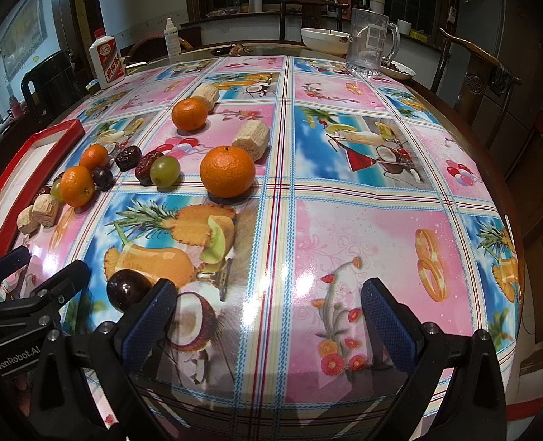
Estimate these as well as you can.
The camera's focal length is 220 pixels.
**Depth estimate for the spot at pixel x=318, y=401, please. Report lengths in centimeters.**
The spot at pixel x=318, y=401 sits 7.7 centimeters from the camera.

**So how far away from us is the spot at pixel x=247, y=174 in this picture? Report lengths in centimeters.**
The spot at pixel x=247, y=174 is at a depth of 13.6 centimeters.

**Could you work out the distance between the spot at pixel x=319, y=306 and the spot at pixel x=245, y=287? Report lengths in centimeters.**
Measured in 3D, the distance from the spot at pixel x=319, y=306 to the spot at pixel x=245, y=287 is 4.0 centimeters.

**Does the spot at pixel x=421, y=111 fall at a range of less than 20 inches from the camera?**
yes

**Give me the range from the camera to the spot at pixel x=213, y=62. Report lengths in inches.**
The spot at pixel x=213, y=62 sits 15.0 inches from the camera.

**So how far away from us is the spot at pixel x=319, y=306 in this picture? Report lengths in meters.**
The depth of the spot at pixel x=319, y=306 is 0.107 meters.

